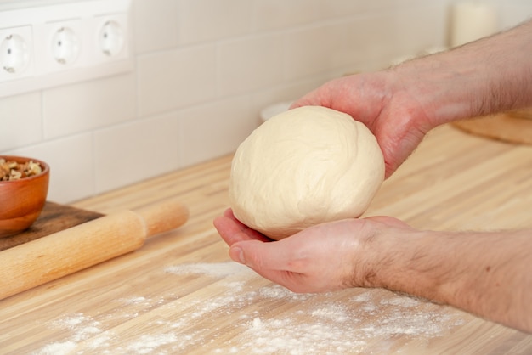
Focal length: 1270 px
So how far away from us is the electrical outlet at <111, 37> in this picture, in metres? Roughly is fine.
approximately 1.76 metres
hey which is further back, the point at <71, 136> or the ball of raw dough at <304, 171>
the point at <71, 136>
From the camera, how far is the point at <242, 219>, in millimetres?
approximately 1495 millimetres
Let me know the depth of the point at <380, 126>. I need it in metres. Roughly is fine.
approximately 1.57 metres
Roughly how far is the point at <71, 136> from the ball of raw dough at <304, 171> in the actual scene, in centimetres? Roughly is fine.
approximately 44 centimetres
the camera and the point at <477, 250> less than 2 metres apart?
yes
